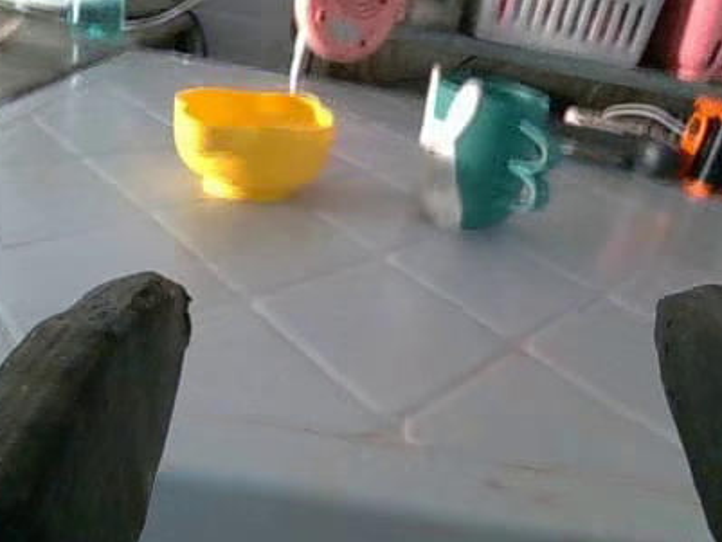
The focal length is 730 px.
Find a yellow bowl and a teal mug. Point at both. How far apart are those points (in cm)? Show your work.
Yellow bowl: pixel (258, 144), depth ≈ 44.5 cm
Teal mug: pixel (488, 144), depth ≈ 47.2 cm
Gap across the image ≈ 14.5 cm
Depth gap = 47.2 - 44.5 = 2.7 cm
Total distance = sqrt(gap across the image^2 + depth gap^2) = sqrt(14.5^2 + 2.7^2) = 14.7 cm
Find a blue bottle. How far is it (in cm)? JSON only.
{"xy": [98, 9], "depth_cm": 92.3}
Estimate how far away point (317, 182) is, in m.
0.552
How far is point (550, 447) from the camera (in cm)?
29.8
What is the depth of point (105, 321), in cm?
8.0
